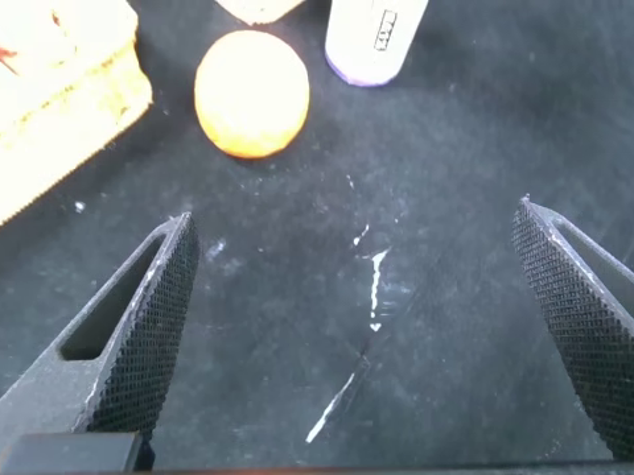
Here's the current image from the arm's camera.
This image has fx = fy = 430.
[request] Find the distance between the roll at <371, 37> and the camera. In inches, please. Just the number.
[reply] 11.6
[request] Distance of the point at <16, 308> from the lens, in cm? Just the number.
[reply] 24.1
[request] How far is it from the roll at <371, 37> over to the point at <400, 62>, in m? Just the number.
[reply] 0.045
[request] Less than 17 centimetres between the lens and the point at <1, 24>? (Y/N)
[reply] N
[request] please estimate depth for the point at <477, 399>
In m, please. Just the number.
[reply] 0.265
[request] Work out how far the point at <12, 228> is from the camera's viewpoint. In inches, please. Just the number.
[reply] 10.1
